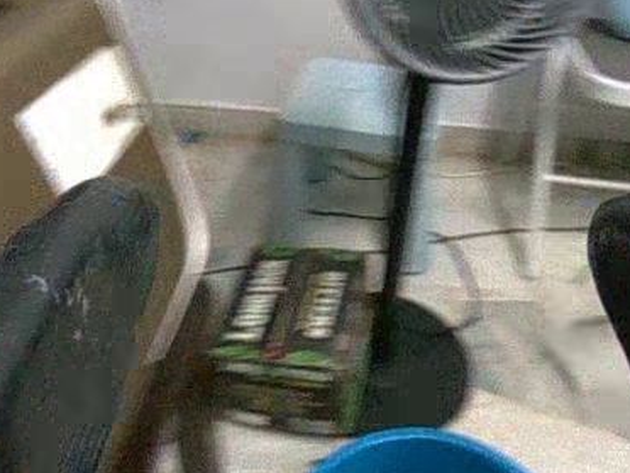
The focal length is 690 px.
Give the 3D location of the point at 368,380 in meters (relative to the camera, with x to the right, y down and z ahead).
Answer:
(0.080, 0.214, 1.045)

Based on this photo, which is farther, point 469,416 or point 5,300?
point 469,416

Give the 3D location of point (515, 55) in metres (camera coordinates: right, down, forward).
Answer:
(0.193, -0.175, 0.645)

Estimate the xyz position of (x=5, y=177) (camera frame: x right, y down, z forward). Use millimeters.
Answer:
(-137, -26, 305)

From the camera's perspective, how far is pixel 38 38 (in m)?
0.338

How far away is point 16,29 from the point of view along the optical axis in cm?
33.8

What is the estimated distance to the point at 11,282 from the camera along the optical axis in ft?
0.218

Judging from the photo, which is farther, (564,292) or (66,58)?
(564,292)

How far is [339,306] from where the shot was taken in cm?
96.8

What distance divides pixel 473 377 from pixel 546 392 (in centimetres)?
11.1

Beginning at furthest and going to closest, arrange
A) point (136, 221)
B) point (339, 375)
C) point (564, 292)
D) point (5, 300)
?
point (564, 292) > point (339, 375) > point (136, 221) > point (5, 300)

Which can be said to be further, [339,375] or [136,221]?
[339,375]

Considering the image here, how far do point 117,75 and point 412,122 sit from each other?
19.50 inches

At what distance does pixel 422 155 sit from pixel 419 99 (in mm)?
87

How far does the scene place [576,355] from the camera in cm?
112.0

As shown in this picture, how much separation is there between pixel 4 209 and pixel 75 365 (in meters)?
0.259

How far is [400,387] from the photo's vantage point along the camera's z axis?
1041mm

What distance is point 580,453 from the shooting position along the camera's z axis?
97.7 centimetres

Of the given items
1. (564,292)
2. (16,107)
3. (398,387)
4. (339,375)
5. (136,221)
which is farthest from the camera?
(564,292)

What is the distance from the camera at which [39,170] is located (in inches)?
12.83

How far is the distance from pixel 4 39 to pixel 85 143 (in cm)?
6.4

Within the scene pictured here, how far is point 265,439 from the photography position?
0.990 m
